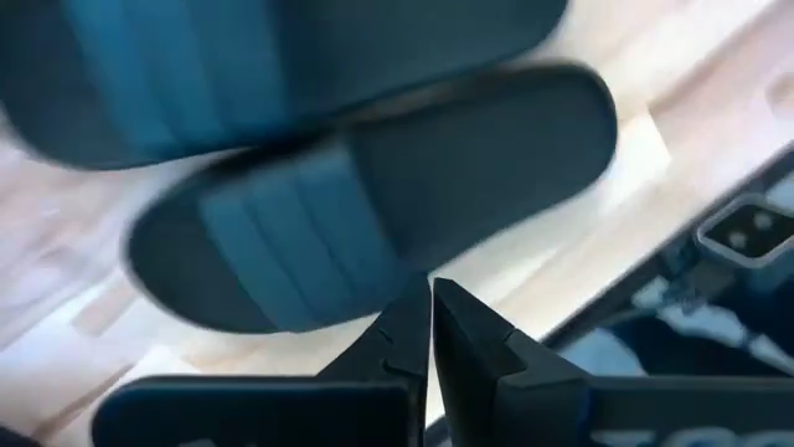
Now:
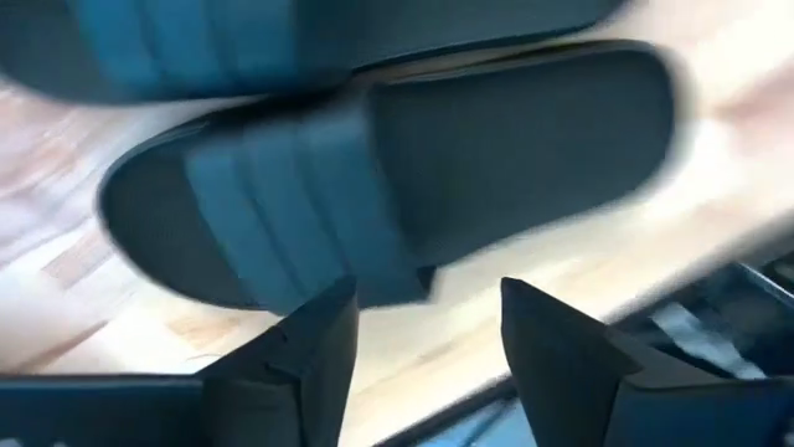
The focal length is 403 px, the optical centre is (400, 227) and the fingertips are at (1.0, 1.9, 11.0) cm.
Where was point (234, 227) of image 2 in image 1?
[249, 258]
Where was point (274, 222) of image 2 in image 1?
[283, 246]
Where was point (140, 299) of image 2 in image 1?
[164, 339]
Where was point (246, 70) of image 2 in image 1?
[245, 122]
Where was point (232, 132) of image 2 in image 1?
[237, 176]
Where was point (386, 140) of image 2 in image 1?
[368, 170]
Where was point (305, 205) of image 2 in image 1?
[307, 228]
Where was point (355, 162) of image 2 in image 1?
[343, 186]
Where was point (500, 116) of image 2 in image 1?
[459, 134]
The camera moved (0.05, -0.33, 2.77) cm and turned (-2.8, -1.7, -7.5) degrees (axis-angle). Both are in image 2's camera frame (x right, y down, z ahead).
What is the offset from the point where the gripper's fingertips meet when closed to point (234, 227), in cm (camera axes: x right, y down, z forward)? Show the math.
In image 1: (249, 258)
Lens distortion: small
Without the rotation = (249, 258) rotated by (2.8, 1.7, 7.5) degrees = (261, 219)
Parallax in x = 261 - 234 = 27 px
Pixels from centre = 261 - 400 = -139 px
Depth = (focal length * move right - pixels from centre * move ahead) / parallax = (403 * 0.05 - (-139) * 2.77) / 27 = (20.15 - (-385.03)) / 27 = 405.18 / 27 = 15.0 cm
Right of the camera = (x - centre x) * depth / focal length = (234 - 400) * 15.0 / 403 = -6.2 cm
Down from the camera = (y - centre y) * depth / focal length = (227 - 227) * 15.0 / 403 = 0.0 cm
Offset = (right, down, depth) - fingertips = (-6.2, 0.0, 15.0) - (1.0, 1.9, 11.0) = (-7.2, -1.9, 4.0) cm
If I closed now, would that point be between the fingertips? no
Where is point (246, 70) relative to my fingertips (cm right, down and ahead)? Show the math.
In image 1: (245, 122)
Lens distortion: small
Without the rotation = (245, 122) rotated by (2.8, 1.7, 7.5) degrees = (273, 83)
Parallax in x = 273 - 246 = 27 px
Pixels from centre = 273 - 400 = -127 px
Depth = (focal length * move right - pixels from centre * move ahead) / parallax = (403 * 0.05 - (-127) * 2.77) / 27 = (20.15 - (-351.79)) / 27 = 371.94 / 27 = 13.8 cm
Right of the camera = (x - centre x) * depth / focal length = (246 - 400) * 13.8 / 403 = -5.3 cm
Down from the camera = (y - centre y) * depth / focal length = (70 - 227) * 13.8 / 403 = -5.4 cm
Offset = (right, down, depth) - fingertips = (-5.3, -5.4, 13.8) - (1.0, 1.9, 11.0) = (-6.3, -7.3, 2.8) cm
If I closed now, would that point be between the fingertips? no
